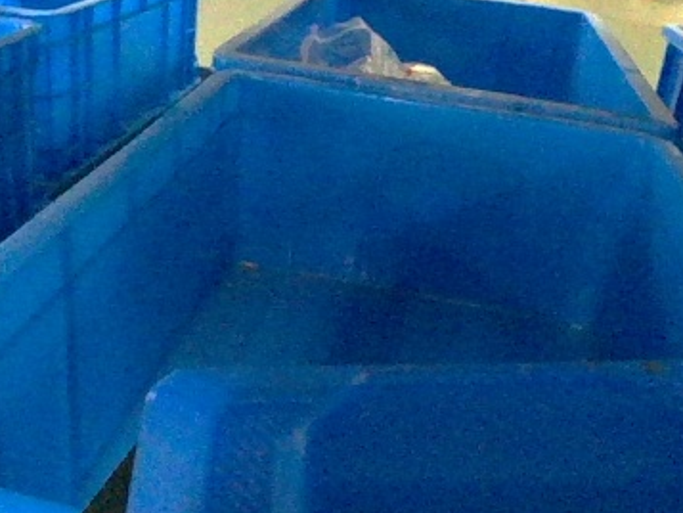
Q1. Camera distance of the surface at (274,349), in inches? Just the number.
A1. 21.0

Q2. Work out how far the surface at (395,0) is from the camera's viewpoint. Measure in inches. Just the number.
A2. 38.0

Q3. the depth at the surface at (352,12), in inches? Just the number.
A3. 38.5

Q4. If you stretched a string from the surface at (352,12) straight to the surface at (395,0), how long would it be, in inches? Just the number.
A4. 2.2

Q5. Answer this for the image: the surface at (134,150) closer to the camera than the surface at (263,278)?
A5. Yes.

